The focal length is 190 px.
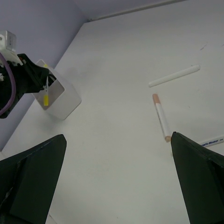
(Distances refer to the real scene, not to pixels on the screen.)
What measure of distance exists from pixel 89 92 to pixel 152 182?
354 millimetres

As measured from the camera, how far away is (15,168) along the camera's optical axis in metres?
0.085

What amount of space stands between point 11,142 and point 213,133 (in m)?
0.728

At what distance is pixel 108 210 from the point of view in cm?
36.1

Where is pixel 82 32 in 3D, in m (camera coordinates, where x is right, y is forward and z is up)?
(-0.138, 0.877, 0.374)

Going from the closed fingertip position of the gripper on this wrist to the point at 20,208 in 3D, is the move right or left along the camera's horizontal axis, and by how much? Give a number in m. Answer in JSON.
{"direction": "left", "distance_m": 0.048}

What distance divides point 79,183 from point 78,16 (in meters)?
0.778

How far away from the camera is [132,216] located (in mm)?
325

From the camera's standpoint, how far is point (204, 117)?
0.332 m

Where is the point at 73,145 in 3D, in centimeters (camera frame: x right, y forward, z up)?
(-10.6, 51.8, -9.4)

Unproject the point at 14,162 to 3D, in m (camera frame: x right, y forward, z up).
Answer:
(-0.047, 0.092, -0.024)

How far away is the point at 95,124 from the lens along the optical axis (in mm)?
503

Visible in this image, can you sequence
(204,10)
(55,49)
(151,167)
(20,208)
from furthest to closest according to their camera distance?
(55,49)
(204,10)
(151,167)
(20,208)

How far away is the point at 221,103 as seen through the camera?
325mm

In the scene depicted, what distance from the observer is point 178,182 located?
1.007ft

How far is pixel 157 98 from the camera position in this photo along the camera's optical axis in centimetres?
41.1

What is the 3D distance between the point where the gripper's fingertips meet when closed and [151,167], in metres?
0.229

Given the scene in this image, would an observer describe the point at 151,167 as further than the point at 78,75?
No

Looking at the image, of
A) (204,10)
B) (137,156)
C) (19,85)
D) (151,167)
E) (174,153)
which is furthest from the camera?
(204,10)

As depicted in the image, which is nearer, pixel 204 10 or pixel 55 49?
pixel 204 10

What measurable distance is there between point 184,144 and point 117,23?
2.303 ft

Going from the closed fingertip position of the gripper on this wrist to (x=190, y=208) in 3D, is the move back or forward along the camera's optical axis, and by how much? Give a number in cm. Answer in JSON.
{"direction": "back", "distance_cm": 4.5}

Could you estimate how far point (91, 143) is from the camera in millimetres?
481

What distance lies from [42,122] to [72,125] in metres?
0.179

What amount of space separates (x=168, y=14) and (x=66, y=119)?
453mm

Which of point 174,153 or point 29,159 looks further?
point 174,153

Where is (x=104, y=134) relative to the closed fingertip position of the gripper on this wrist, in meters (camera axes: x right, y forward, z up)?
(-0.023, 0.316, -0.036)
